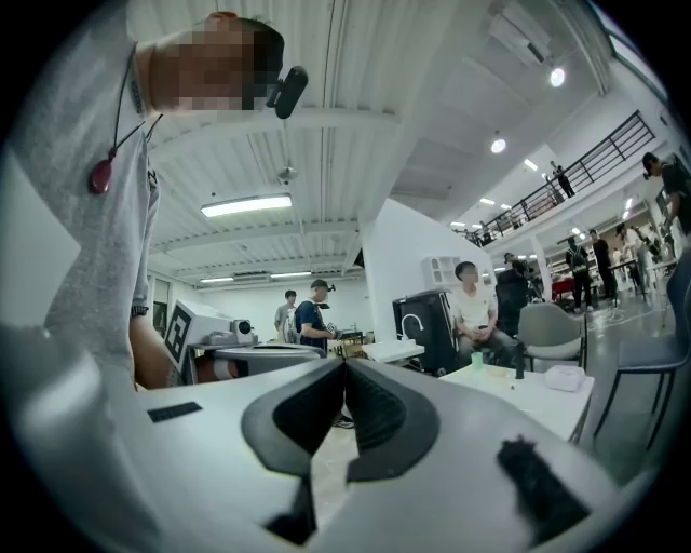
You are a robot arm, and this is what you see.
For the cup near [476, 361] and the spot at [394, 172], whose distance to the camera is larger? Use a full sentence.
As for the cup near [476, 361] and the spot at [394, 172], the farther away is the spot at [394, 172].

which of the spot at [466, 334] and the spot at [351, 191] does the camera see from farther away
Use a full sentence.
In this photo, of the spot at [466, 334] and the spot at [351, 191], the more distant one is the spot at [351, 191].

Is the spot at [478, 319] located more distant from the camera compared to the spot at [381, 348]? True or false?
False

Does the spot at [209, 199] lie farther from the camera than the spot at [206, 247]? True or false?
False

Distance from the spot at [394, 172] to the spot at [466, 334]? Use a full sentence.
distance from the spot at [466, 334] to the spot at [394, 172] is roughly 1.79m

